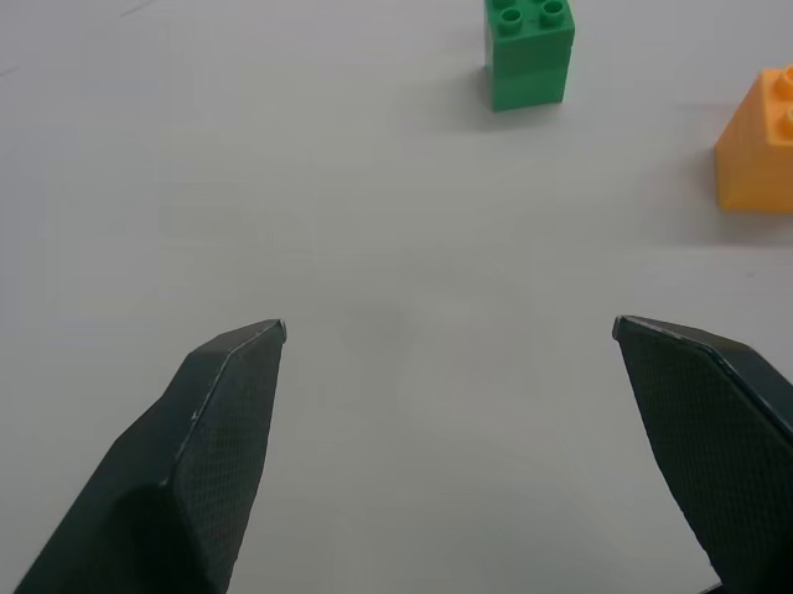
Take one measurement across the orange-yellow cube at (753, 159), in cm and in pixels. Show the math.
Physical span ≈ 4.1 cm
Edge pixels: (753, 82), (753, 210)
Span in pixels = 210 - 82 = 128 px
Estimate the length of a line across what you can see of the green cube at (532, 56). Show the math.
Physical span ≈ 3.0 cm
Edge pixels: (486, 56), (570, 56)
Span in pixels = 570 - 486 = 84 px
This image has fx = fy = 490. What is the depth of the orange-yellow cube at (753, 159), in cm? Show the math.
Distance = focal length × physical span / span in pixels = 490 × 4.1 / 128 = 15.7 cm
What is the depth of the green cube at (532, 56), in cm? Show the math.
Distance = focal length × physical span / span in pixels = 490 × 3.0 / 84 = 17.5 cm
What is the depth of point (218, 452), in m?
0.07
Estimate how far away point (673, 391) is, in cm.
7.9
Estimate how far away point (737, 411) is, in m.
0.07
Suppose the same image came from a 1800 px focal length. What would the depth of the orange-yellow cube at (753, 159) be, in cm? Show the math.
Distance = focal length × physical span / span in pixels = 1800 × 4.1 / 128 = 57.7 cm
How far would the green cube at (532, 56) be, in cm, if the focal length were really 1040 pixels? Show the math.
Distance = focal length × physical span / span in pixels = 1040 × 3.0 / 84 = 37.1 cm
